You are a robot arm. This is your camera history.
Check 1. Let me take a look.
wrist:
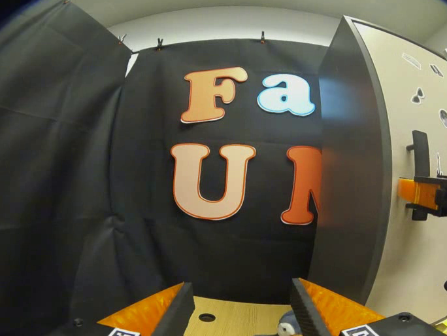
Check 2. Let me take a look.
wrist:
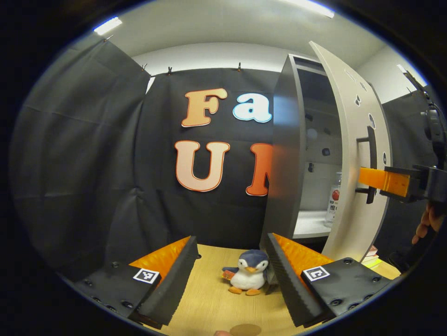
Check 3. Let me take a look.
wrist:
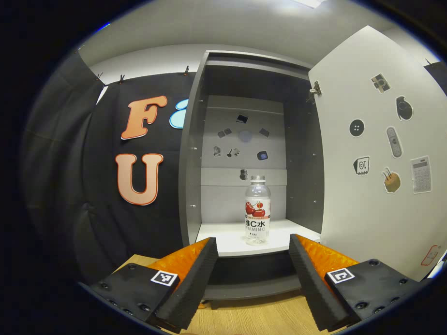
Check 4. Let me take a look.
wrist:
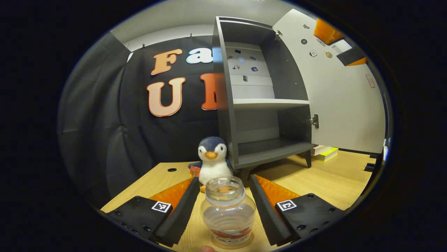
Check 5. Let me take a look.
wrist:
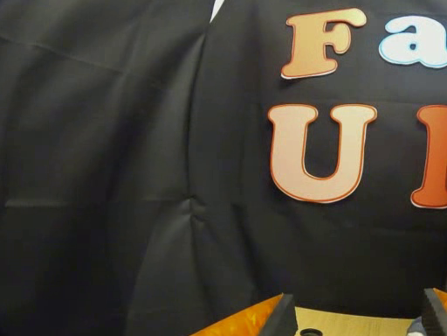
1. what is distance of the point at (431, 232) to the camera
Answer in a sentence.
That's 527 mm.
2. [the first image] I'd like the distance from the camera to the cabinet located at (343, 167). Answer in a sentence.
I'd estimate 406 mm.
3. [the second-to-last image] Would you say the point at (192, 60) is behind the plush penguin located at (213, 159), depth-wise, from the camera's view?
Yes
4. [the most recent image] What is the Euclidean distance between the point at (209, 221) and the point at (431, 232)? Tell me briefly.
Straight line: 651 mm.
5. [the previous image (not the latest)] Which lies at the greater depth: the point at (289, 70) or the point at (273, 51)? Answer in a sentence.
The point at (273, 51) is the more distant one.
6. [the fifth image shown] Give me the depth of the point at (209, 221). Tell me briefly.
Close to 882 mm.
